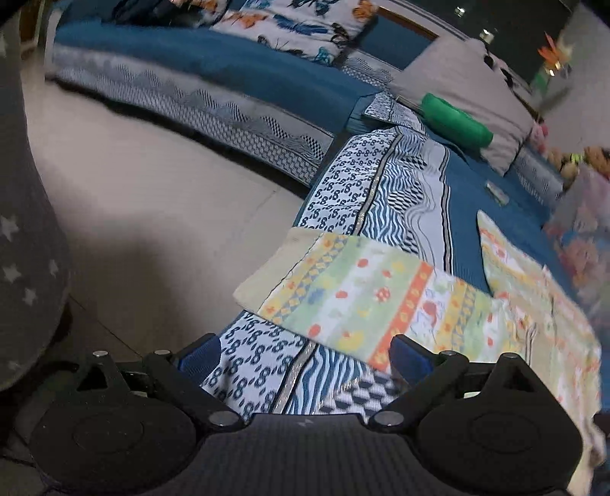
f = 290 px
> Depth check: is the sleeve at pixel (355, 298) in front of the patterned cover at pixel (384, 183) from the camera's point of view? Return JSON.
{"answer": true}
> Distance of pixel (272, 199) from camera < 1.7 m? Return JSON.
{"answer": true}
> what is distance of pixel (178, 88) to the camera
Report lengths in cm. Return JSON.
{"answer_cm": 69.1}
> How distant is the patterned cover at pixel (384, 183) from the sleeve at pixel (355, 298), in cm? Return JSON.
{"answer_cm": 19.0}
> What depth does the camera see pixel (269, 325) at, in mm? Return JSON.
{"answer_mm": 200}
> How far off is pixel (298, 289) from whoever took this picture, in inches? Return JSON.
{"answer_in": 8.6}
